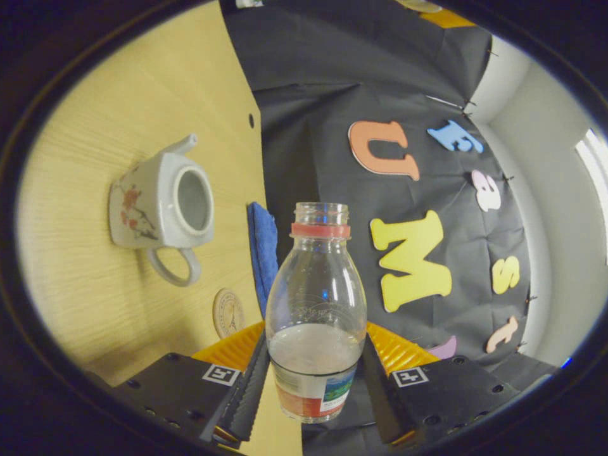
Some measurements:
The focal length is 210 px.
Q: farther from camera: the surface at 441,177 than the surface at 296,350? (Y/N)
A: Y
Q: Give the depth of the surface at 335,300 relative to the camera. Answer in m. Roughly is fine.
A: 0.09
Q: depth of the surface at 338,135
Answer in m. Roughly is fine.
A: 0.78
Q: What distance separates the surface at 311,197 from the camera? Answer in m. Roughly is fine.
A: 0.71
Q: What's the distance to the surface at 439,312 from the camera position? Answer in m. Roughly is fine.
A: 0.59
